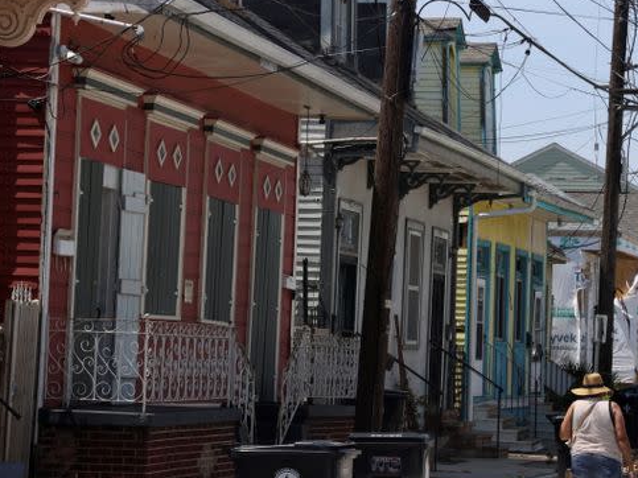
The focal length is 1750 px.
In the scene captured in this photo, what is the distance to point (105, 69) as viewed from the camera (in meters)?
18.1

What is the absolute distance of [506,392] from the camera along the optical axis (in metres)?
36.5

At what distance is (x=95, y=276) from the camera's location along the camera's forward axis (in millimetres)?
18301

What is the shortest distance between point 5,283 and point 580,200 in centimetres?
4255

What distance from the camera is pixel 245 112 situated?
72.8ft

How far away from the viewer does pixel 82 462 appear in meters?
17.1

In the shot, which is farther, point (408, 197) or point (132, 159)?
point (408, 197)

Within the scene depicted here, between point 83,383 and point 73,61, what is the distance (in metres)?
3.22

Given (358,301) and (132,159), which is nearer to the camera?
(132,159)

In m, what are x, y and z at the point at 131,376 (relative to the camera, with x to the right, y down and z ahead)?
(-1.95, 1.43, 18.23)

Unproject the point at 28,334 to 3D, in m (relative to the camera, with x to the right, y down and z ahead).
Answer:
(-2.80, 0.92, 16.94)

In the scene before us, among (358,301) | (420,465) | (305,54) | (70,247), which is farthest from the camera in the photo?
(358,301)

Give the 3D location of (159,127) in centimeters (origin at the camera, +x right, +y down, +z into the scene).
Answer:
(-179, -125, 1969)

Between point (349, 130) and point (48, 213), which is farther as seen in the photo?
point (349, 130)

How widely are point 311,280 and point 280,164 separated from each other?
2657 millimetres

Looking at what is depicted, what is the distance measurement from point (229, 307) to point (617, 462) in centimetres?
729

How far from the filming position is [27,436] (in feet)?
55.5

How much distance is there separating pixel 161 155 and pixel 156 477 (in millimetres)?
4201

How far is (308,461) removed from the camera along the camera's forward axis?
12.5m

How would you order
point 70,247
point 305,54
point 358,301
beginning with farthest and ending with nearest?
point 358,301
point 305,54
point 70,247

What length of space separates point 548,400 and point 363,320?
18762mm

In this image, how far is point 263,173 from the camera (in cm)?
2307

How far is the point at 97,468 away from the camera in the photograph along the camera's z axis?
17072 millimetres
